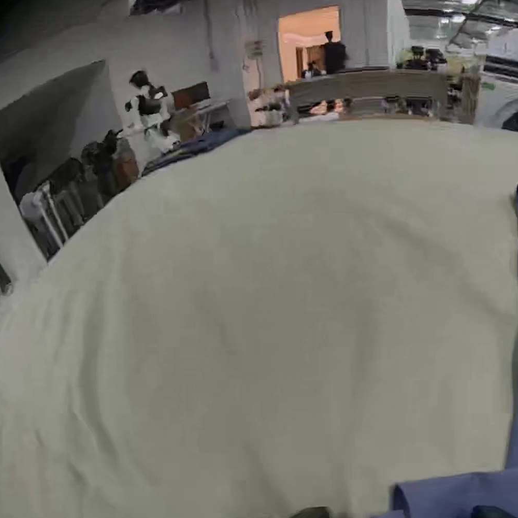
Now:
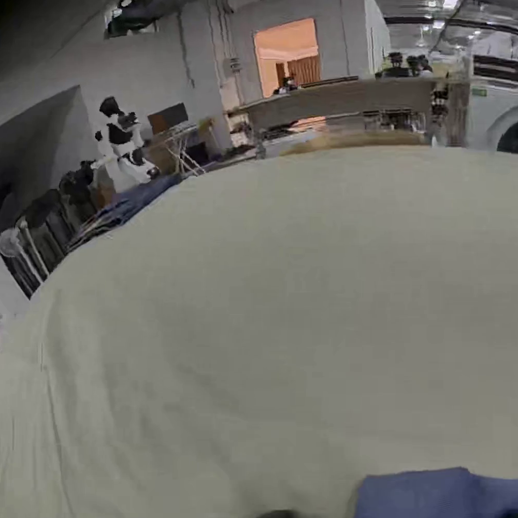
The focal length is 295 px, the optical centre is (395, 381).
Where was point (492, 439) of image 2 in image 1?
[477, 192]
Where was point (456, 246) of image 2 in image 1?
[461, 156]
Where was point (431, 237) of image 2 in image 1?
[448, 153]
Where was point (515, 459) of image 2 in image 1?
[487, 196]
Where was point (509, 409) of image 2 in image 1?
[484, 188]
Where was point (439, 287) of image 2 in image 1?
[452, 164]
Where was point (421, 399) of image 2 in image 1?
[446, 182]
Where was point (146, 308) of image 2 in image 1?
[278, 167]
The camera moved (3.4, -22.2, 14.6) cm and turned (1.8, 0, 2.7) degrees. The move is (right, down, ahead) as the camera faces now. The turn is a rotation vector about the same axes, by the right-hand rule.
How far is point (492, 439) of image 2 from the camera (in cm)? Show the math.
Same point in image 1: (477, 192)
Lens distortion: too large to triangulate
Estimated depth ≈ 12.5 cm
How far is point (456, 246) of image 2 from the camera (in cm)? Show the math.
Same point in image 1: (461, 156)
Lens distortion: too large to triangulate
Estimated depth ≈ 21.8 cm
